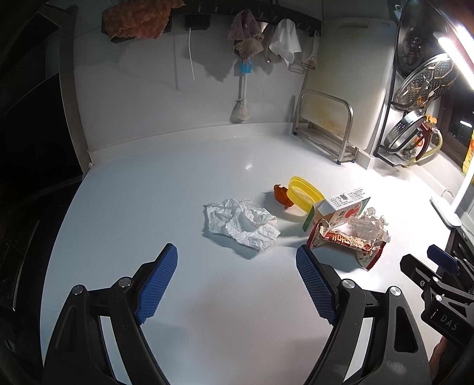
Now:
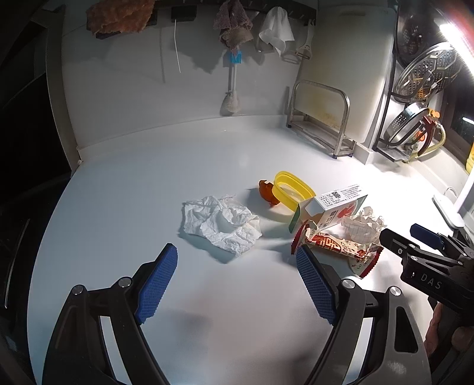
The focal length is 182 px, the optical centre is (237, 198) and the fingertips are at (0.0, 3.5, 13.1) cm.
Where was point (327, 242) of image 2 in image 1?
[338, 238]
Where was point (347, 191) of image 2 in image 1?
[353, 193]
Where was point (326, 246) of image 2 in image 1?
[338, 241]
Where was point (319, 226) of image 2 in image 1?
[330, 225]
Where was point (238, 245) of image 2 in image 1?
[261, 242]
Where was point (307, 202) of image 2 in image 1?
[320, 203]
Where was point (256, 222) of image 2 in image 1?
[275, 222]
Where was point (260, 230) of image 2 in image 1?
[278, 229]
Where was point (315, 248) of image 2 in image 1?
[328, 243]
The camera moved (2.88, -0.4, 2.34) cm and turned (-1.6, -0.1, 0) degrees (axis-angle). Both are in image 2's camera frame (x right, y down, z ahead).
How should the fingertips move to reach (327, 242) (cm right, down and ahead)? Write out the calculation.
Match in image 1: (338, 238)
Lens distortion: too large to triangulate
Depth ≈ 17.9 cm
Right of the camera ≈ 9.9 cm
Down from the camera ≈ 4.9 cm
Offset = (right, down, depth) − fingertips = (9.9, 4.9, 17.9) − (0.0, 3.5, 13.1) = (9.9, 1.4, 4.8) cm
Would closing now pinch that exact spot? no
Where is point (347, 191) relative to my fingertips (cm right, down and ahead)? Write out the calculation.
Match in image 1: (353, 193)
Lens distortion: too large to triangulate
Depth ≈ 21.7 cm
Right of the camera ≈ 15.2 cm
Down from the camera ≈ -1.0 cm
Offset = (right, down, depth) − fingertips = (15.2, -1.0, 21.7) − (0.0, 3.5, 13.1) = (15.2, -4.5, 8.6) cm
Would closing now pinch that exact spot? no
